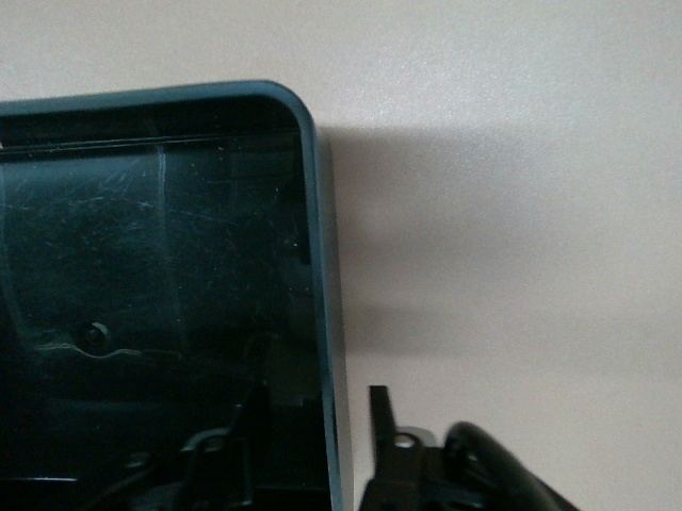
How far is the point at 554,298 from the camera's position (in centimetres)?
22.1

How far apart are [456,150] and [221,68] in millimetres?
125

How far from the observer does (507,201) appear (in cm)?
21.0

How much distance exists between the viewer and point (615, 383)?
0.231 m

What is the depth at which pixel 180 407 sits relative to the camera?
240 mm

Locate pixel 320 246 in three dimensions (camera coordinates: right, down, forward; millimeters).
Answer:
(-7, -3, 123)

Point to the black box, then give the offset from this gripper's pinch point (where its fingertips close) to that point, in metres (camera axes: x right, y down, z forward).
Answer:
(319, 266), offset (0.003, -0.057, -0.039)

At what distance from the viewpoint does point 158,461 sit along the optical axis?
114 mm

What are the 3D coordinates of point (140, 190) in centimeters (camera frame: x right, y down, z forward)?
(-10.2, -3.4, 20.6)

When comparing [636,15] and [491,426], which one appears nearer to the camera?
[636,15]

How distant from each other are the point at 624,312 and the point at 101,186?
0.282m

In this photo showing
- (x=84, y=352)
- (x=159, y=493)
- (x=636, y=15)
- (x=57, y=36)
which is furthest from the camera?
(x=84, y=352)

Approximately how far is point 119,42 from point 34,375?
19.9 centimetres

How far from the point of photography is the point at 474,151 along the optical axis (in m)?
0.204

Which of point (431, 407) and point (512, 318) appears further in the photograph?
point (431, 407)

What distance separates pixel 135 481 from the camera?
0.102m

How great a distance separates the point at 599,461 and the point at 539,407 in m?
0.053

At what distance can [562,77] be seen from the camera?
19.1 cm
